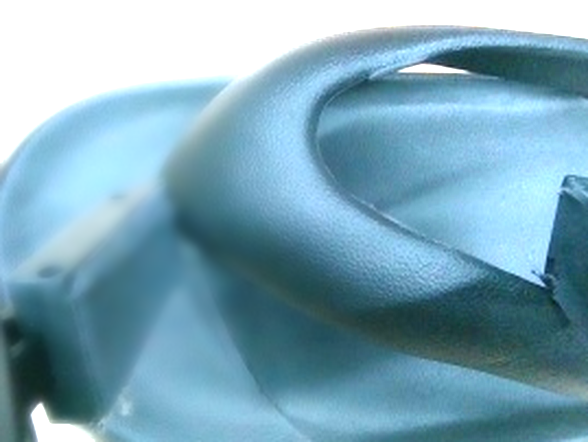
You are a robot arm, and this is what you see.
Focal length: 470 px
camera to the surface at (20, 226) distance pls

13.5 cm.

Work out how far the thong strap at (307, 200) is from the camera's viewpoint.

9.5 cm.

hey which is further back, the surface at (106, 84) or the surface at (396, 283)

The surface at (106, 84).

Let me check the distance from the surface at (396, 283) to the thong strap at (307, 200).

2.5 cm.

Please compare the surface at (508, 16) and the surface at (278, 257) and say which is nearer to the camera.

The surface at (278, 257).

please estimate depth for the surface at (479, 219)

16.0 cm.

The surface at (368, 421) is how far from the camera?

14.2 cm.

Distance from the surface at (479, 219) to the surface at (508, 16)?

7.4 cm.

